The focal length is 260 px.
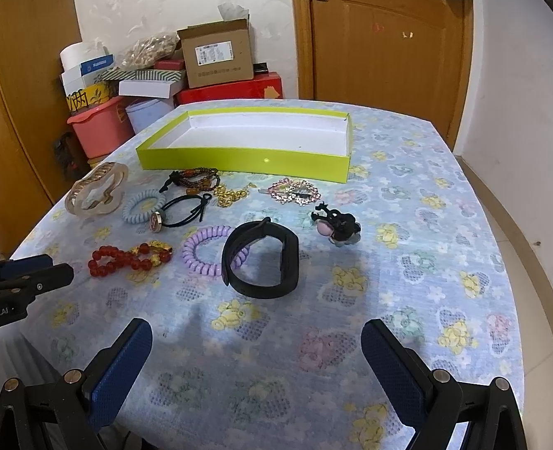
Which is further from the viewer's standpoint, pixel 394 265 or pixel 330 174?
pixel 330 174

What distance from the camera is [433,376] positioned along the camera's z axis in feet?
0.199

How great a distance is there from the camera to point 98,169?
255mm

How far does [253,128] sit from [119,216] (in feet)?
0.803

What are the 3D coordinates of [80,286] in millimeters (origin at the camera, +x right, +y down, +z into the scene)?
(-179, 53, 178)

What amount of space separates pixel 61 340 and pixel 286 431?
187mm

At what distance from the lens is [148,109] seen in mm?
758

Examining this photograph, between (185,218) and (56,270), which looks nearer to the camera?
(56,270)

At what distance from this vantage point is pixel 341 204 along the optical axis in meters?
0.242

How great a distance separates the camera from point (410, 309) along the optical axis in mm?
158

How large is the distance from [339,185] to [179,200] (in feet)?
0.565

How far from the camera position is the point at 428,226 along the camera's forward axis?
0.713ft

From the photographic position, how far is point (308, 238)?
211 mm

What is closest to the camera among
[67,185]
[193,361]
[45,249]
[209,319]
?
[193,361]

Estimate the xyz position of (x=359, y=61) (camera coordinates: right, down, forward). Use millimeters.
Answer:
(367, -711, 891)

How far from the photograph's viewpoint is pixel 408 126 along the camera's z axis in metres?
0.410

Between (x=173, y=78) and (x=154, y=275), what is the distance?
833 mm

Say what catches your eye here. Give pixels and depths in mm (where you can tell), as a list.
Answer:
- counter (422, 262): 188 mm
- black band (263, 260)
